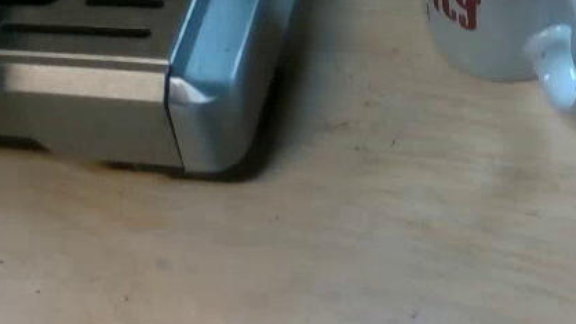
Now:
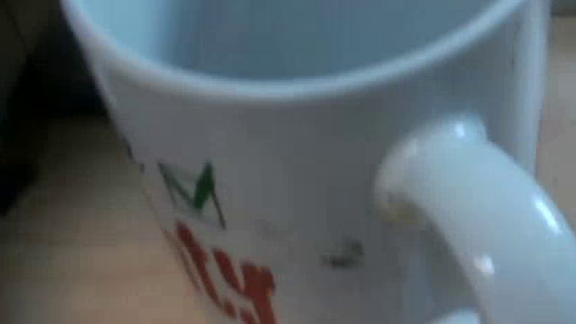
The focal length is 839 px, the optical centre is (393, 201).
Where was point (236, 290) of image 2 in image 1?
[460, 5]
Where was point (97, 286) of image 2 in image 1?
[370, 12]
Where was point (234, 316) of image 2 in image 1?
[455, 19]
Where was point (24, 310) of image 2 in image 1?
[334, 22]
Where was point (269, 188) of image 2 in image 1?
out of view
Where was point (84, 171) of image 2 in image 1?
out of view
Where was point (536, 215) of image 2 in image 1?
out of view
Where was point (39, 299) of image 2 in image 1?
[341, 17]
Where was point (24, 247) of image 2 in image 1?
out of view
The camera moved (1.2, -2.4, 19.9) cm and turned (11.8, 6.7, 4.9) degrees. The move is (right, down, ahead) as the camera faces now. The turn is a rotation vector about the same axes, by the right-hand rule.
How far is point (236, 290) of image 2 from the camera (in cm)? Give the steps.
Match in image 1: (460, 5)
Lens distortion: small
Corrected for the turn = (460, 5) rotated by (-11.8, -6.7, -4.9) degrees = (352, 181)
Parallax in x = 352 - 236 = 116 px
Pixels from centre = 352 - 393 = -41 px
Depth = (focal length * move right - pixels from centre * move ahead) / parallax = (839 * 1.2 - (-41) * 19.9) / 116 = (1006.8 - (-815.9)) / 116 = 1822.7 / 116 = 15.7 cm
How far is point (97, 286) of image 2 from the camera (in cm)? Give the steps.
Match in image 1: (370, 12)
Lens distortion: small
Corrected for the turn = (370, 12) rotated by (-11.8, -6.7, -4.9) degrees = (264, 194)
Parallax in x = 264 - 97 = 167 px
Pixels from centre = 264 - 393 = -129 px
Depth = (focal length * move right - pixels from centre * move ahead) / parallax = (839 * 1.2 - (-129) * 19.9) / 167 = (1006.8 - (-2567.1)) / 167 = 3573.9 / 167 = 21.4 cm
